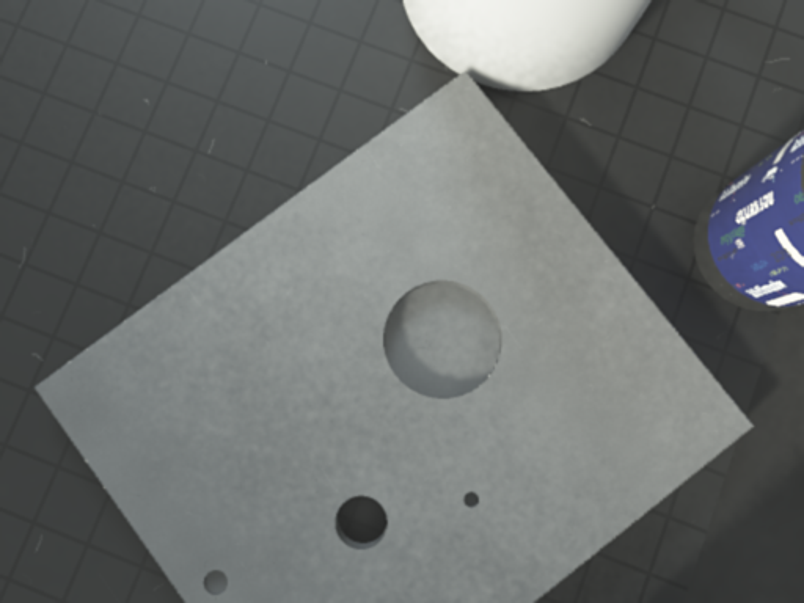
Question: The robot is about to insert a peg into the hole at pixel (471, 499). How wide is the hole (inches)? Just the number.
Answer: 0.2

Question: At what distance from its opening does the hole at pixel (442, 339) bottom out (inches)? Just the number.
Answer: 0.3

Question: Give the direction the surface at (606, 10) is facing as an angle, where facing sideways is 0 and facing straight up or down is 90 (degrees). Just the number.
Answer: 1

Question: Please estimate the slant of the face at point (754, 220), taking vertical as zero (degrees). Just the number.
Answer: 0

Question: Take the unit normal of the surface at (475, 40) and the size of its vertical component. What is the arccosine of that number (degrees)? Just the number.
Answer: 89

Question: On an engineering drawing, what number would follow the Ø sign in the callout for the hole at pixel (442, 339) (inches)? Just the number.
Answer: 1.6

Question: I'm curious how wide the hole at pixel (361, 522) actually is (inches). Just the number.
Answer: 0.7

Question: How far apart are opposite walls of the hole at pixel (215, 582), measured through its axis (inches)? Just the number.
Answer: 0.3

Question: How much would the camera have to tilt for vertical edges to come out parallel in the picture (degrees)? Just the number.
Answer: 82

